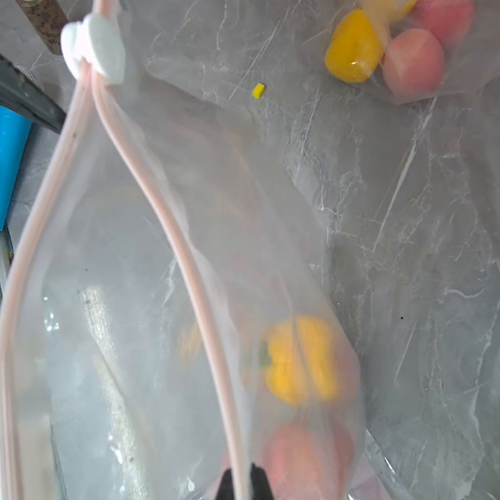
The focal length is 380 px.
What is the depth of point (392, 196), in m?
0.416
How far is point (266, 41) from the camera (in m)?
0.464
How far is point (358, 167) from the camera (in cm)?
42.5
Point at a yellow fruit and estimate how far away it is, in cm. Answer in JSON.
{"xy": [355, 52], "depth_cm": 39.7}
